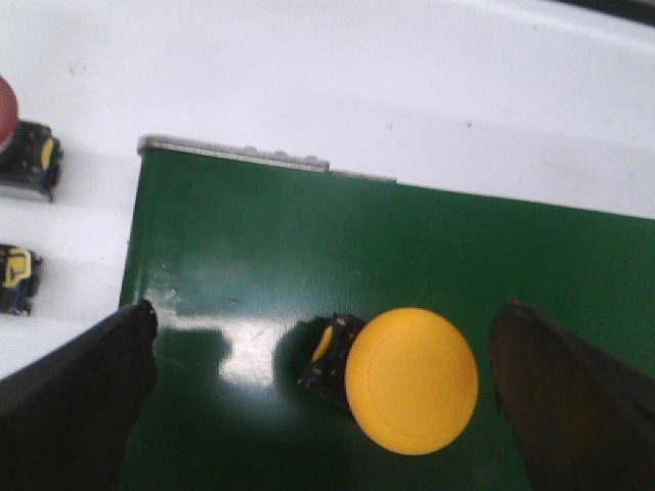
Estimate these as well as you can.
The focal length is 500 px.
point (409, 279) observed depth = 22.3 centimetres.
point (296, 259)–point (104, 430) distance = 13.0 centimetres.
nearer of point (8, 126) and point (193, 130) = Point (8, 126).
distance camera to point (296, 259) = 21.3 centimetres.
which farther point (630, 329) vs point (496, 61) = Point (496, 61).
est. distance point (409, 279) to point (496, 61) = 19.9 centimetres.
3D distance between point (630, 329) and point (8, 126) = 28.6 centimetres.
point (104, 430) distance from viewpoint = 8.6 centimetres.
